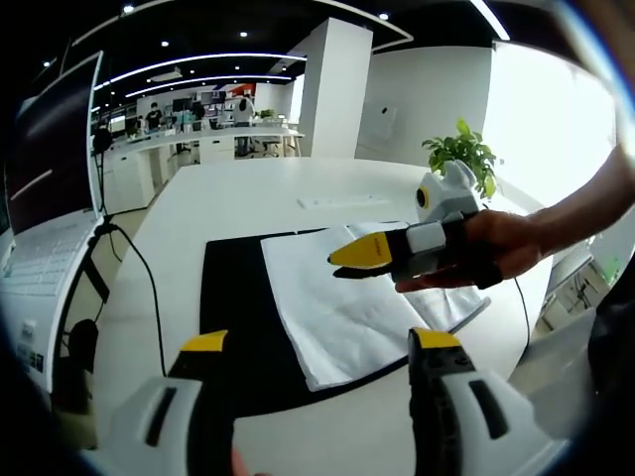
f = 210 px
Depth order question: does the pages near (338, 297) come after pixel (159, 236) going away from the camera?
No
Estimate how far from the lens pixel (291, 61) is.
About 4.63 m
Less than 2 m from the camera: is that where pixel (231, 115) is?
No
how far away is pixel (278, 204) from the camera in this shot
About 0.54 m
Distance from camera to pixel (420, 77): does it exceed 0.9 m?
Yes
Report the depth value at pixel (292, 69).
About 5.09 m
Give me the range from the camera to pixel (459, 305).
About 0.28 m
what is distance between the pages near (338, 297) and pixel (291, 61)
About 7.01 m
